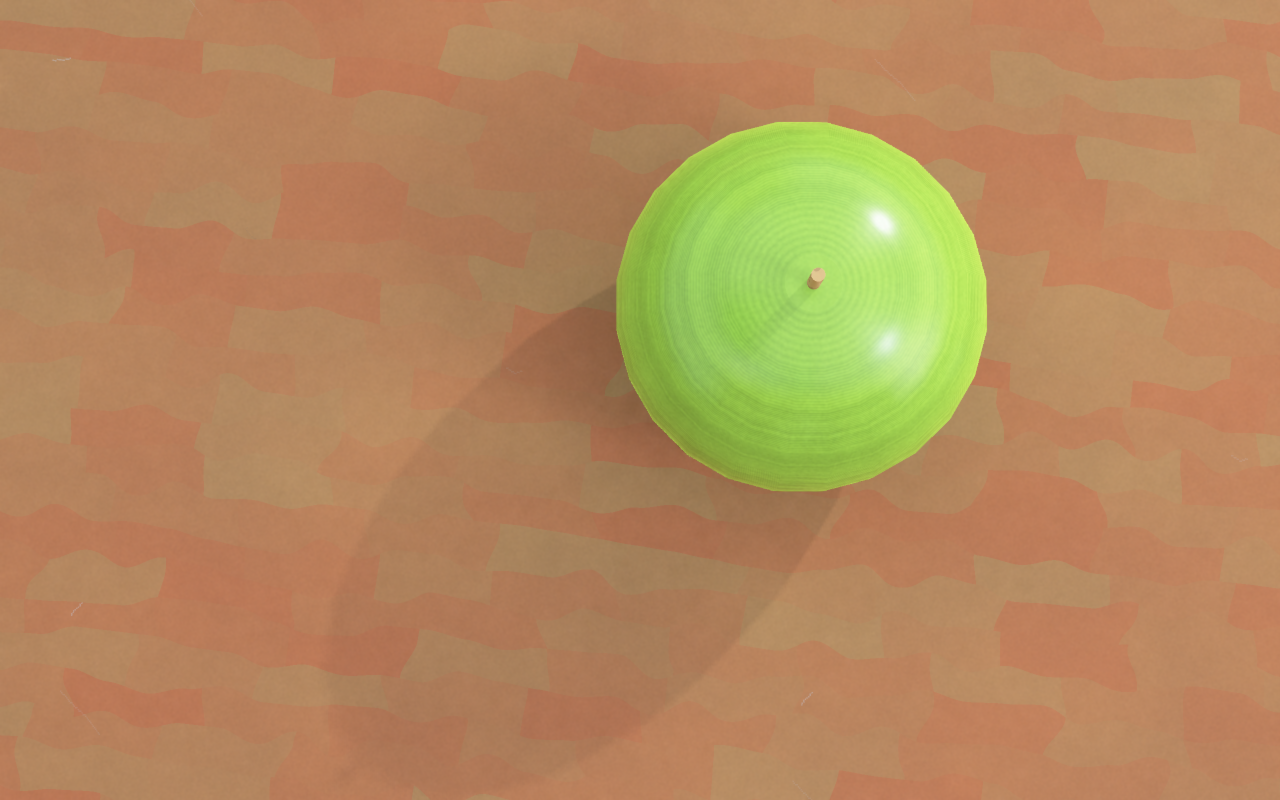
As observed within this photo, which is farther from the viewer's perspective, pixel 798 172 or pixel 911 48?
pixel 911 48

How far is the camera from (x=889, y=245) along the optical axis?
379 millimetres

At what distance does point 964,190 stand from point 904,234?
0.07m

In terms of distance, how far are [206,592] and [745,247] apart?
0.14 m

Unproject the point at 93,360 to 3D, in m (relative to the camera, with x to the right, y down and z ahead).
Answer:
(-0.117, -0.008, 0.443)

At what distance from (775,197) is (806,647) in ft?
0.35

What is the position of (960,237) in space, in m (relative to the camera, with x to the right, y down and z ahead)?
(0.061, -0.031, 0.392)

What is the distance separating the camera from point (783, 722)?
1.430 ft

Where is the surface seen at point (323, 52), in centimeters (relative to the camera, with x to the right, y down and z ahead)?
(-6.8, -7.5, 44.9)

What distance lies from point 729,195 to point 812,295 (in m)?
0.03

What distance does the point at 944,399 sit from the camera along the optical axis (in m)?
0.39

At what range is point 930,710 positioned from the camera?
0.44m

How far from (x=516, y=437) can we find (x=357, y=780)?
7.9 cm

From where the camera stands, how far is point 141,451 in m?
0.44

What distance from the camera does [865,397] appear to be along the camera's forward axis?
0.38 meters

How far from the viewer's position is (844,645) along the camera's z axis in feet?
1.44

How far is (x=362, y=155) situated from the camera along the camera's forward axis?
447mm

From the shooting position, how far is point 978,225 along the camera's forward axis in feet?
1.46

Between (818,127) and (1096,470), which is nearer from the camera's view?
(818,127)

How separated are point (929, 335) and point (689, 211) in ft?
0.16
